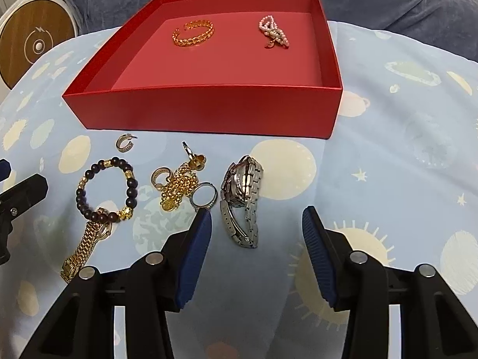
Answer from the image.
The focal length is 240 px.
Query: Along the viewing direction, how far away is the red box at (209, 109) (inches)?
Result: Estimated at 6.5 inches.
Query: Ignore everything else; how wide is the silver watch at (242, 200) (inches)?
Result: 0.9 inches
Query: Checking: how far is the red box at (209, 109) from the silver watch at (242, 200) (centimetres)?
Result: Roughly 6.8 centimetres in a straight line.
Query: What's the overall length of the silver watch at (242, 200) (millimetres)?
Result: It measures roughly 56 millimetres.
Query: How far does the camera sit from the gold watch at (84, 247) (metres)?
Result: It's roughly 0.135 metres from the lens.
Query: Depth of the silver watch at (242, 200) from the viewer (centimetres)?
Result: The depth is 14.5 centimetres.
